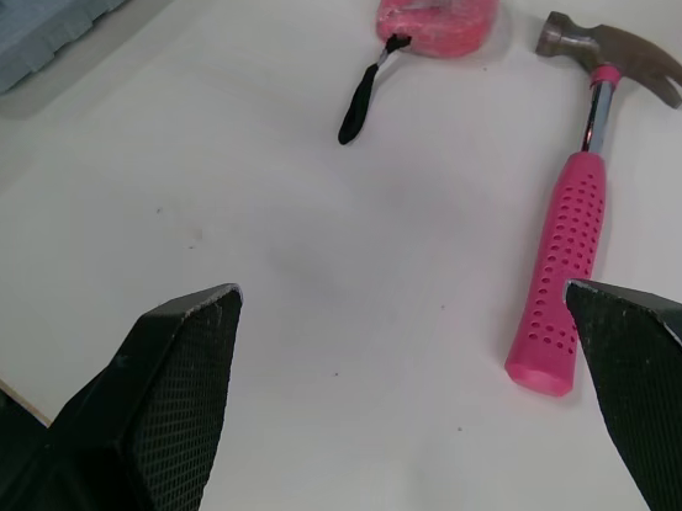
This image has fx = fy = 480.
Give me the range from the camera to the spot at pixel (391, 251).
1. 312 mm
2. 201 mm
2.
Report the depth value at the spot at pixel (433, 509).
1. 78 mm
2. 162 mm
2.
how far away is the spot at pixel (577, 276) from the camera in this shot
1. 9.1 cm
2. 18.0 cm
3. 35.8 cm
2.
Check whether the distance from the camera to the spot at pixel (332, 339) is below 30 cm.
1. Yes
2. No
1.
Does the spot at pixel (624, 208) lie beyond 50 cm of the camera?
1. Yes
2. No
2.
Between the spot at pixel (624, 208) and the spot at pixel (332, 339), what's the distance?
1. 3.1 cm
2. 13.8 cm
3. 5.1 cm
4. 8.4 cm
2.
